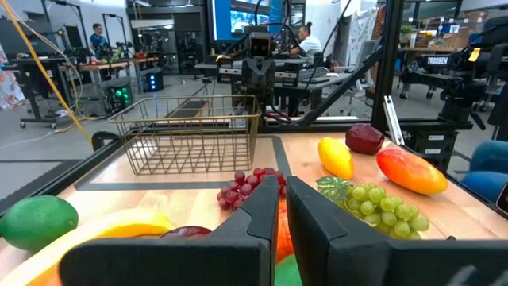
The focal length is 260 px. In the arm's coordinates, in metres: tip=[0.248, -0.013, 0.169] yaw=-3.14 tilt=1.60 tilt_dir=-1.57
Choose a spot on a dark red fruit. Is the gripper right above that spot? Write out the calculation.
Dark red fruit: pixel (239, 174)
Where the gripper would land: below the image
Offset right in the image ≈ -0.042 m
Offset up in the image ≈ 0.284 m
Image right, in the arm's axes = (cos(yaw), sin(yaw)) = (cos(-3.14), sin(-3.14)) = (-1.000, -0.002)
Image up, in the arm's axes = (-sin(yaw), cos(yaw)) = (0.002, -1.000)
Move = offset right · image right + offset up · image up = -0.042 · (-1.000, -0.002) + 0.284 · (0.002, -1.000) = (0.043, -0.284) m
New position = tip + move = (0.248, -0.013) + (0.043, -0.284) = (0.291, -0.297) m
Length of the move = √(0.043² + (-0.284)²) = 0.287 m
Lined up (within 0.02 m)? 0.287 ≥ 0.02, so no
